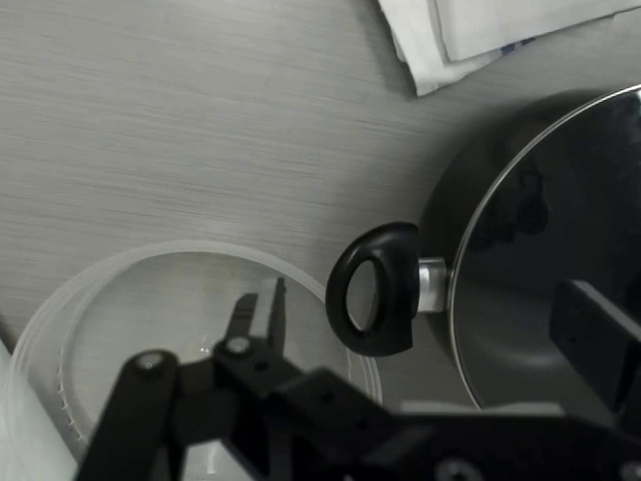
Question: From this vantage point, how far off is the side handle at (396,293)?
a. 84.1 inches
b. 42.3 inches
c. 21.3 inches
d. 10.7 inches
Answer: d.

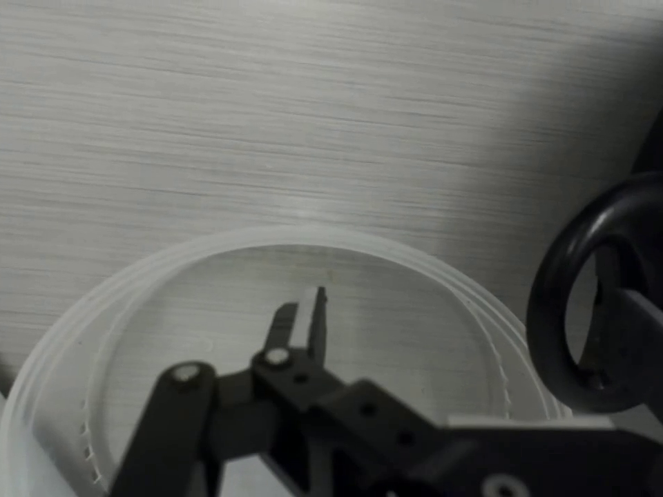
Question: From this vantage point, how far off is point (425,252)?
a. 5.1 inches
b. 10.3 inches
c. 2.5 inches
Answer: b.

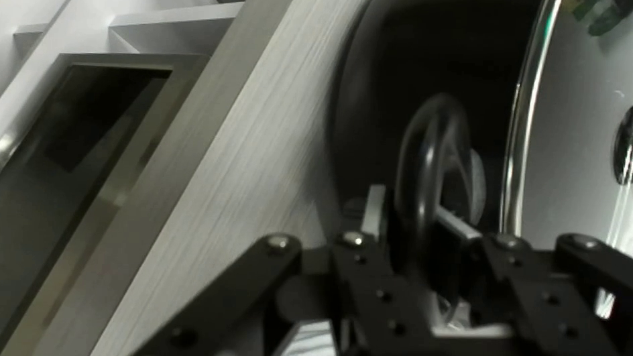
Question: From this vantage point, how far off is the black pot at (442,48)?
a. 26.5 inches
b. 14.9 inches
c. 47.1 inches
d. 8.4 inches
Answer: d.

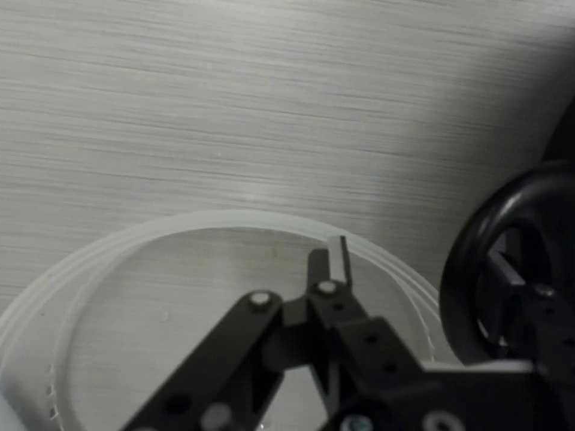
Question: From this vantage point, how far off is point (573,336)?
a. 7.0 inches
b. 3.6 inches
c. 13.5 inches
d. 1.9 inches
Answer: b.

